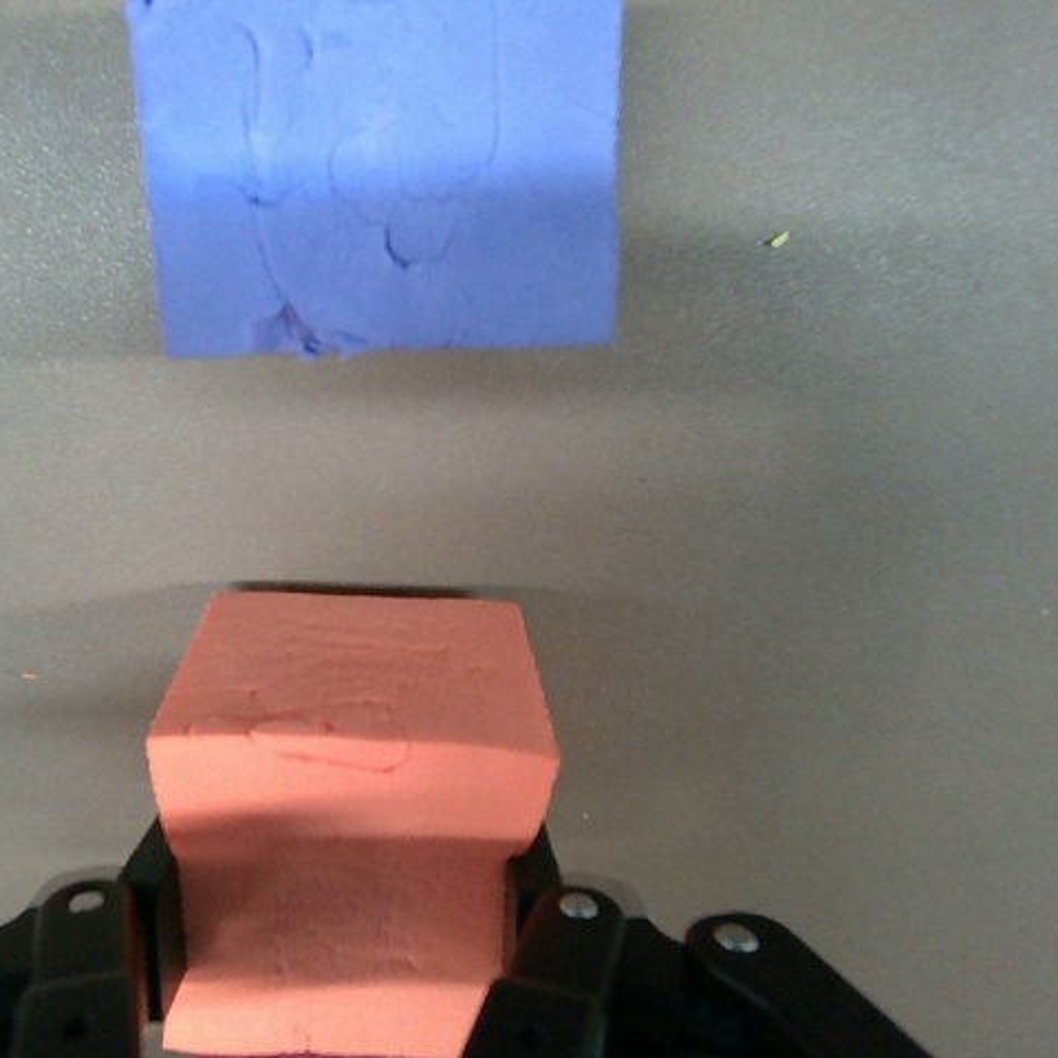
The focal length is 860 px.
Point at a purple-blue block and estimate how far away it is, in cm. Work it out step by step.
Location: (384, 175)
Edge pixels: (148, 178), (616, 178)
Apparent size = 616 − 148 = 468 px
Actual size ≈ 6.0 cm
Depth = focal length × actual size ÷ apparent size = 860 × 6.0 ÷ 468 = 11.0 cm
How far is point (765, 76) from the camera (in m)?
0.160
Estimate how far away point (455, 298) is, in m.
0.114
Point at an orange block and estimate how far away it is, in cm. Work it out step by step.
Location: (353, 750)
Edge pixels: (163, 823), (537, 827)
Apparent size = √((537 − 163)² + (827 − 823)²) = 374 px
Actual size ≈ 5.6 cm
Depth = focal length × actual size ÷ apparent size = 860 × 5.6 ÷ 374 = 12.9 cm
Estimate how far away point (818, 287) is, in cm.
17.3
